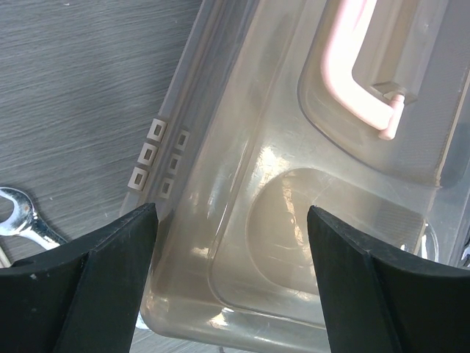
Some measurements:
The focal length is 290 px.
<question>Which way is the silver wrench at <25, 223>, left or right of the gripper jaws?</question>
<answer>Left</answer>
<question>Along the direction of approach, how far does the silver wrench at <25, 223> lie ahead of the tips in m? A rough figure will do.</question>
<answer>~0.06 metres</answer>
